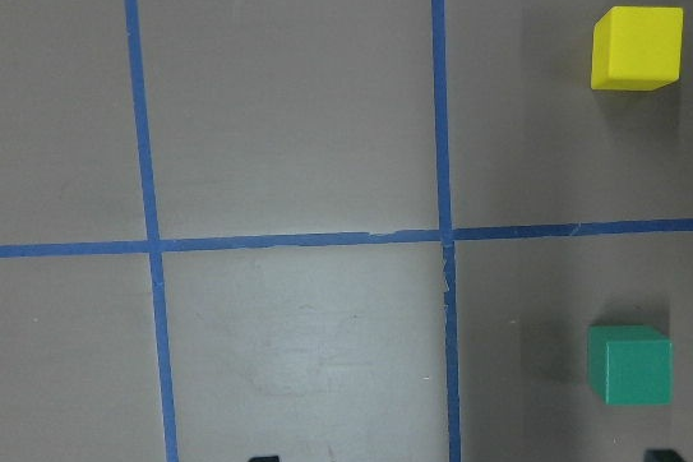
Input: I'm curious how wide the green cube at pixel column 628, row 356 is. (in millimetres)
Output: 62 mm
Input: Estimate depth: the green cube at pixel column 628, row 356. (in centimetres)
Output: 44.3 cm
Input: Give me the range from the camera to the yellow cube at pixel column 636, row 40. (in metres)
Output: 0.414 m
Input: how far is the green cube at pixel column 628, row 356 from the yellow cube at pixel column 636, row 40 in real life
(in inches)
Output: 9.0 in
